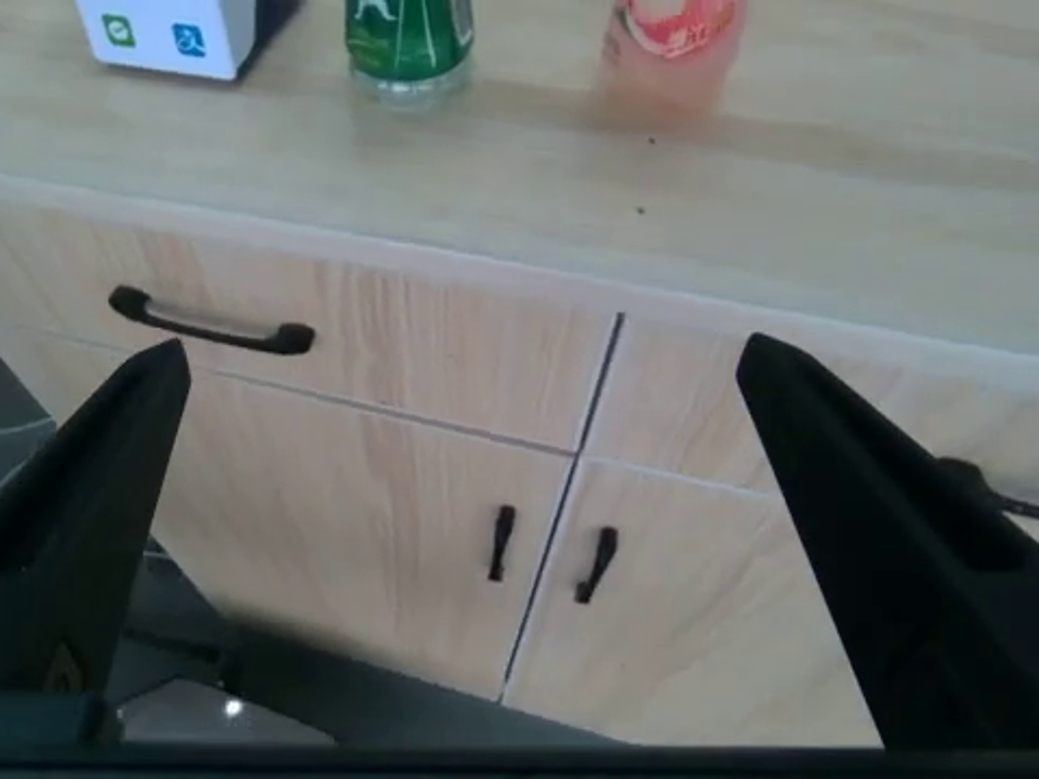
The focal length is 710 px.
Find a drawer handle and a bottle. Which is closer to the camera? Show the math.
Drawer handle: at (293, 337), depth ~ 45.8 cm
Bottle: at (408, 33), depth ~ 39.2 cm
Comparison: 39.2 < 45.8
Answer: bottle
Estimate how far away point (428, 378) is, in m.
0.479
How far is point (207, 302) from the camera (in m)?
0.462
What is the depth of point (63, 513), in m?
0.086
